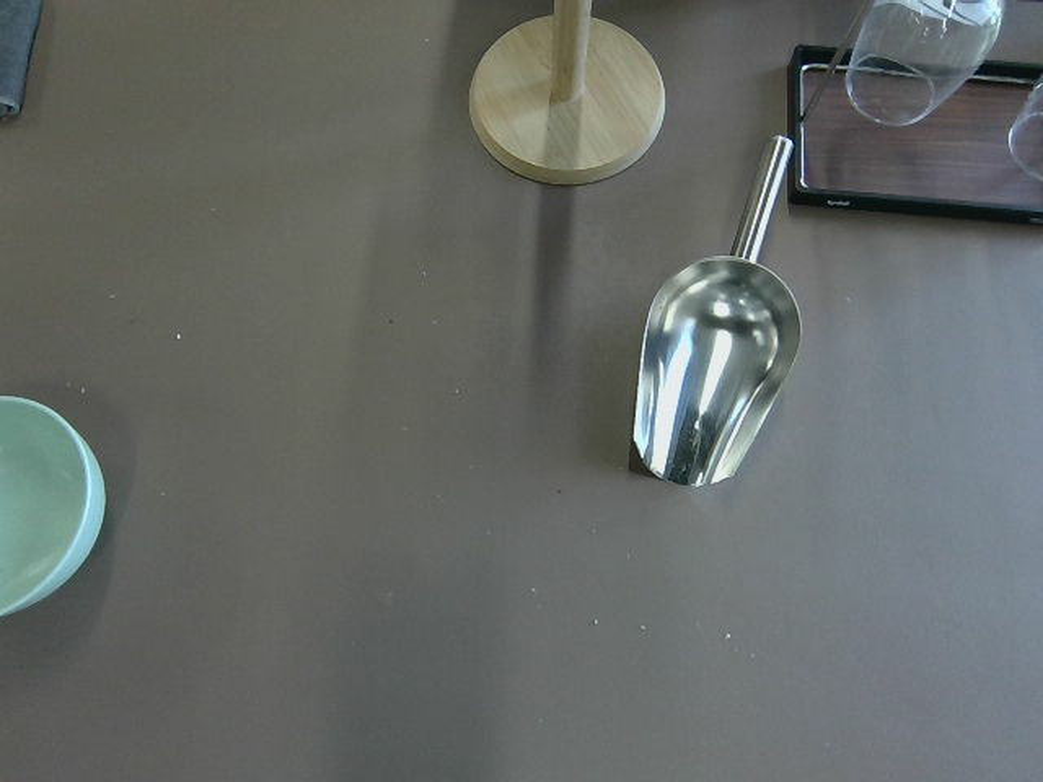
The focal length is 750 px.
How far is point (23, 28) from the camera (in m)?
0.612
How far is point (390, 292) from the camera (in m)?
0.542
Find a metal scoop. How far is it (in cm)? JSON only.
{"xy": [719, 369], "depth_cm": 49.4}
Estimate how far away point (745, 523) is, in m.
0.485
